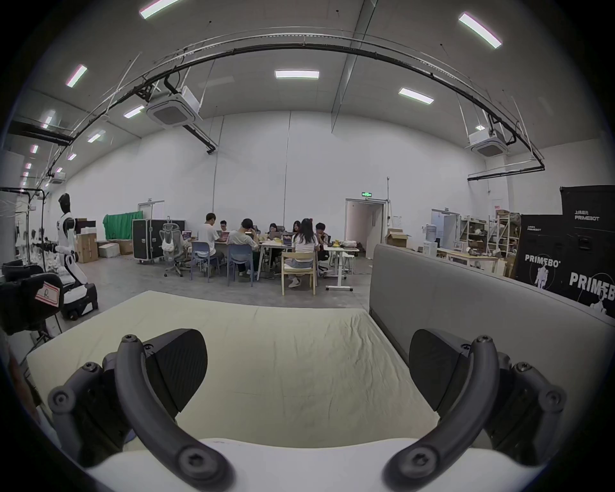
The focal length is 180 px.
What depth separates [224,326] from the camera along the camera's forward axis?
957 mm

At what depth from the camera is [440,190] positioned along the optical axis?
5932mm

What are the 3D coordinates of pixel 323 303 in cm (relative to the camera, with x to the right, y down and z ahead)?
(24.4, 84.4, 261.1)

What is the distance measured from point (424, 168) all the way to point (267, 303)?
23.939 ft

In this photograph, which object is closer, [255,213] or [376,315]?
[376,315]

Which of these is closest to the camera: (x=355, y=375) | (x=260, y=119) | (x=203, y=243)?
(x=355, y=375)

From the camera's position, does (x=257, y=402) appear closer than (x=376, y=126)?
Yes

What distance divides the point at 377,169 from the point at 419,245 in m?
3.23

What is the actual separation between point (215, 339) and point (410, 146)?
796.0 cm

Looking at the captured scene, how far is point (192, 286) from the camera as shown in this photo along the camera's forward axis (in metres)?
2.85

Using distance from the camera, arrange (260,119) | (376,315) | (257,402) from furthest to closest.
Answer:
(260,119), (376,315), (257,402)

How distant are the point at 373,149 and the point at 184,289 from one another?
6.88 metres

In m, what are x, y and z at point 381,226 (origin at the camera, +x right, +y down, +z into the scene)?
(2.663, -0.721, 6.130)

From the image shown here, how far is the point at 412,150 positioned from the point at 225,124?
284.63 inches

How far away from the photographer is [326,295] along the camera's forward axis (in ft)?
9.64

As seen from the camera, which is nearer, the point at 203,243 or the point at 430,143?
the point at 203,243

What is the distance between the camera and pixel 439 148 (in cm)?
570.9

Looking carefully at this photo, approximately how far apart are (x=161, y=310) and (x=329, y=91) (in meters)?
6.46

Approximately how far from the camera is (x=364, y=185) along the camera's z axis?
583.1 cm

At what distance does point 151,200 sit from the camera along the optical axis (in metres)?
5.51

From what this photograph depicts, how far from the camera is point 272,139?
5.54 m

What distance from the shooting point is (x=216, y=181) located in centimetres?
561.5

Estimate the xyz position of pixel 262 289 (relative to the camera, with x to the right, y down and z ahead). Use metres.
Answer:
(-0.771, 0.744, 3.052)
